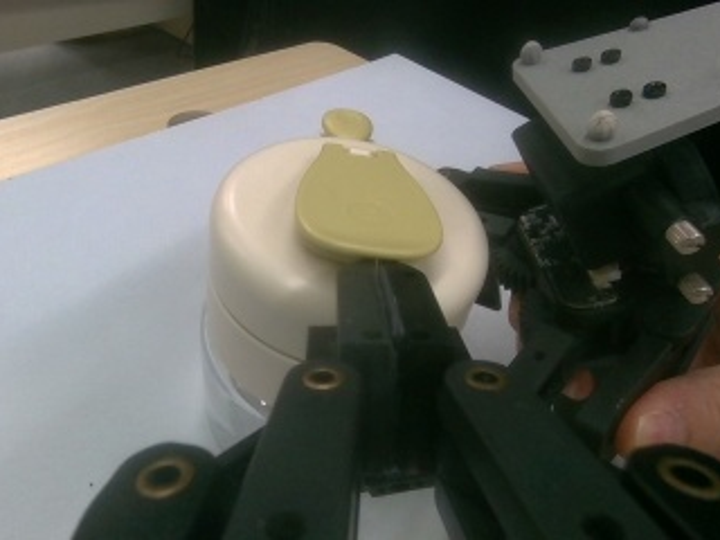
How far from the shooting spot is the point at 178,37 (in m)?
1.872

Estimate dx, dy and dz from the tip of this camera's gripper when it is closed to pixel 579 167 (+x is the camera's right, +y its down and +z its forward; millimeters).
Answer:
(49, -32, 4)

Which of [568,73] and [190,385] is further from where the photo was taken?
[190,385]

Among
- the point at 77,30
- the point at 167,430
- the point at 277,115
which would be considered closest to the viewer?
the point at 167,430

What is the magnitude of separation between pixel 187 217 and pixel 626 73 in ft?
0.780

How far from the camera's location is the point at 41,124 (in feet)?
1.159

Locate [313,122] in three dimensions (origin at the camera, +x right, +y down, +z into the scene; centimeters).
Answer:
(-3.8, -12.0, 39.5)

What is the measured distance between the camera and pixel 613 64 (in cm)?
12.0

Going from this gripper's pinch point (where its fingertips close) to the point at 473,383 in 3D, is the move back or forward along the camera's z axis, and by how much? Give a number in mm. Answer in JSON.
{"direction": "back", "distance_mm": 43}

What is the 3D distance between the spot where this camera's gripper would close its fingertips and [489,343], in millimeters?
167

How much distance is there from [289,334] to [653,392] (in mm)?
90

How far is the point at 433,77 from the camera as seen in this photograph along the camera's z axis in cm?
50.5

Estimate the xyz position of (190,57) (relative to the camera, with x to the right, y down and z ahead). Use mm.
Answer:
(-645, -807, 1808)

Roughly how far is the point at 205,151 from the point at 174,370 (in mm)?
179

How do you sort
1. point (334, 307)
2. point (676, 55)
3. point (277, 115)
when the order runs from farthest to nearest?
point (277, 115)
point (676, 55)
point (334, 307)

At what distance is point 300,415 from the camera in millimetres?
63

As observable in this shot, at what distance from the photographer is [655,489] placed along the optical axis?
0.181 ft

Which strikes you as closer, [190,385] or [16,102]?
[190,385]

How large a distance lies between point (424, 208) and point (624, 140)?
0.041 m

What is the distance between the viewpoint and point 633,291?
0.431 feet

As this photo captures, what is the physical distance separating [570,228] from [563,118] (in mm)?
27

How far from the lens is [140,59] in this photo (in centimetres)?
171.2

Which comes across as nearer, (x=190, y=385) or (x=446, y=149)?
(x=190, y=385)

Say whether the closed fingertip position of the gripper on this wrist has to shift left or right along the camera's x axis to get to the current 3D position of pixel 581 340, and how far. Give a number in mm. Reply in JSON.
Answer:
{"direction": "right", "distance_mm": 58}

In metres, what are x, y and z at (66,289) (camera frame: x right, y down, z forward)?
(-0.146, 0.009, 0.233)

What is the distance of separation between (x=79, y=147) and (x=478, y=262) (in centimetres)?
34.1

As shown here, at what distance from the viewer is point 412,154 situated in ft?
1.277
